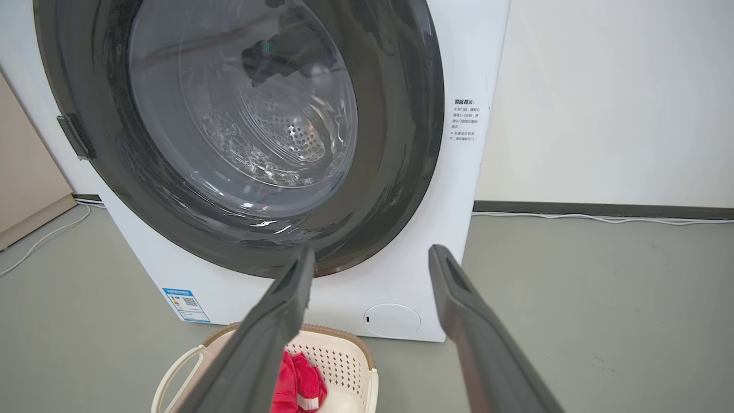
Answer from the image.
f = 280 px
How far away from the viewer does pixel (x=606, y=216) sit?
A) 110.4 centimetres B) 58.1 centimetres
A) 110.4 centimetres
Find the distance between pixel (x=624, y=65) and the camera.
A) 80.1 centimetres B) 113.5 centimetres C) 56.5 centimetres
A) 80.1 centimetres
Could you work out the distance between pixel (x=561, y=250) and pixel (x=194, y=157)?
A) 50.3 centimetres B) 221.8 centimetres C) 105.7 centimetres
C) 105.7 centimetres
